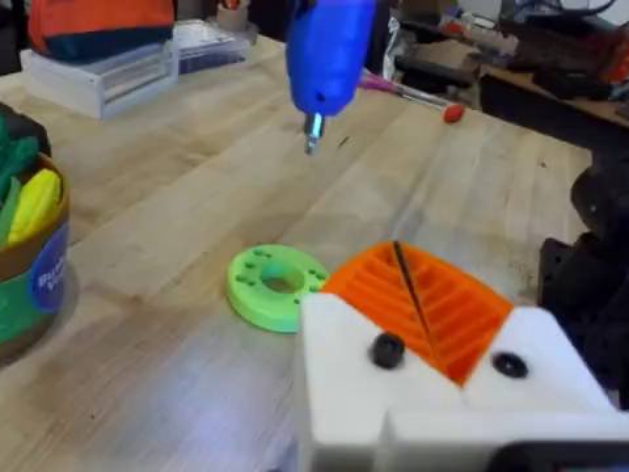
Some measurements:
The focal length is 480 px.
The distance between the lens and pixel (153, 110) is 62.3 cm.
In camera coordinates, pixel (224, 215) has a depth of 47.3 cm.
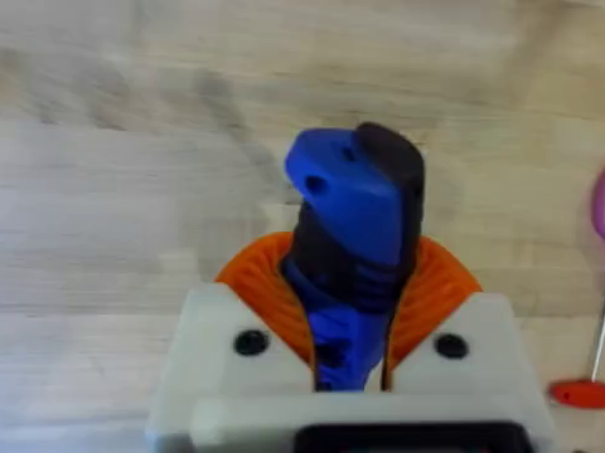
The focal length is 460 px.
The distance between the lens and pixel (172, 194) is 35.3 cm.
In camera coordinates, pixel (347, 306) has a depth of 17.3 cm.
